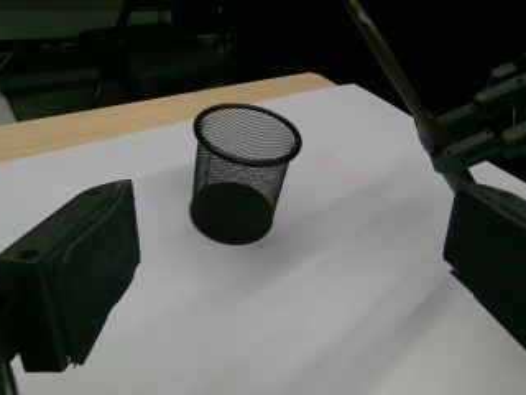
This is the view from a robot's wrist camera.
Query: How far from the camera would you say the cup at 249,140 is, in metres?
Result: 0.338 metres
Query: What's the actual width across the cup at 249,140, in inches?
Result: 3.0 inches
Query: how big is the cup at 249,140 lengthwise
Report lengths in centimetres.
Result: 12.6 centimetres
